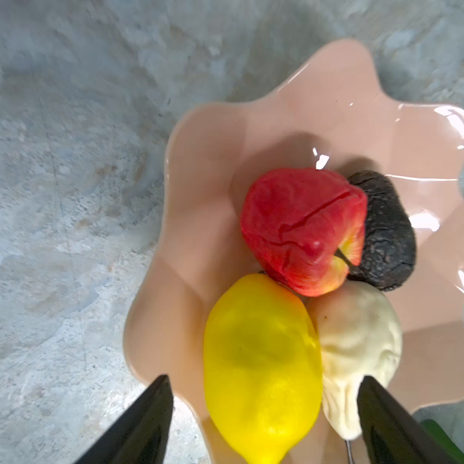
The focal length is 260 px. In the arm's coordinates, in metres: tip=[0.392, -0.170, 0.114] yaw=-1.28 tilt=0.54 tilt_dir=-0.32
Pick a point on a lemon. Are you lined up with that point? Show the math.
Lemon: pixel (260, 362)
Going straight down, the gripper lands at: (244, 358)
Error right in the image ≈ 0.007 m
Error up in the image ≈ -0.002 m
Image right, in the arm's axes = (cos(yaw), sin(yaw)) = (cos(-1.28), sin(-1.28)) = (0.287, -0.958)
Image up, in the arm's axes = (-sin(yaw), cos(yaw)) = (0.958, 0.287)
Move = error right · image right + error up · image up = 0.007 · (0.287, -0.958) + (-0.002) · (0.958, 0.287) = (0.000, -0.007) m
Goal = tip + move = (0.392, -0.170) + (0.000, -0.007) = (0.392, -0.177) m
Length of the move = √(0.000² + (-0.007)²) = 0.007 m
Lined up (within 0.02 m)? 0.007 < 0.02, so yes
